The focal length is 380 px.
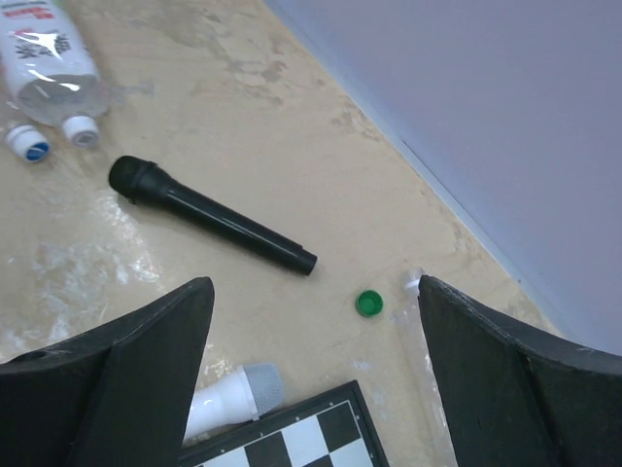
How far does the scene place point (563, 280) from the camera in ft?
1.64

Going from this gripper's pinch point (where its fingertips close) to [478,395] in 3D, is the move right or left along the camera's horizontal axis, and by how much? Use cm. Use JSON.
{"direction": "right", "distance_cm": 4.2}

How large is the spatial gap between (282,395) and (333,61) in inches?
19.04

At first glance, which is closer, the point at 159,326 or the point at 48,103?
the point at 159,326

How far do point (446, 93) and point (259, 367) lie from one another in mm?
395

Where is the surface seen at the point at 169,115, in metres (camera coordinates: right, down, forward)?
(-0.185, -0.154, 0.472)

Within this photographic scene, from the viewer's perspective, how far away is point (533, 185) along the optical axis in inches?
18.11

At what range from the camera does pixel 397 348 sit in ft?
1.42

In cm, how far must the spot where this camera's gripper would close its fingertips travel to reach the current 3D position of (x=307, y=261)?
26.8

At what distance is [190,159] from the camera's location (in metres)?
0.46

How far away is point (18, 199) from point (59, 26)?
0.18 meters

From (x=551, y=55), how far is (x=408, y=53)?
17.6 cm

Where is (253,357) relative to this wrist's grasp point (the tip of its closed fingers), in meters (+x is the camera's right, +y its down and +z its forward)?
(-0.065, 0.102, 0.238)

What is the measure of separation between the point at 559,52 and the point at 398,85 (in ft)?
0.68

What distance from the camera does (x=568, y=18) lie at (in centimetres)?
34.9

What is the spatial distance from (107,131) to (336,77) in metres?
0.33

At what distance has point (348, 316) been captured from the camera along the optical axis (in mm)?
432

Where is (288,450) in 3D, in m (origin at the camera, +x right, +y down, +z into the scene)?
(-0.028, 0.191, 0.344)

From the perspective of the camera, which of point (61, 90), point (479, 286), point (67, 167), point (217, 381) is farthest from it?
point (479, 286)

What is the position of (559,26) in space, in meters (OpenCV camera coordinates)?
(0.227, -0.201, 0.357)

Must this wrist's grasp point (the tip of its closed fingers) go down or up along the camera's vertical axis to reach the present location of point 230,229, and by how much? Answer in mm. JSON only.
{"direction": "up", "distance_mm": 29}

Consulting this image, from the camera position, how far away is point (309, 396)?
0.39 metres

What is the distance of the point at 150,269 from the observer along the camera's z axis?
1.293ft

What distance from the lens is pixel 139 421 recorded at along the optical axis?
8.9cm

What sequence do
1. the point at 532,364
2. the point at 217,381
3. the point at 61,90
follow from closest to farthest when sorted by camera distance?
the point at 532,364 < the point at 217,381 < the point at 61,90

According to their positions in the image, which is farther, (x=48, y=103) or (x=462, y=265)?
(x=462, y=265)

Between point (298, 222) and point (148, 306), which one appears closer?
point (148, 306)
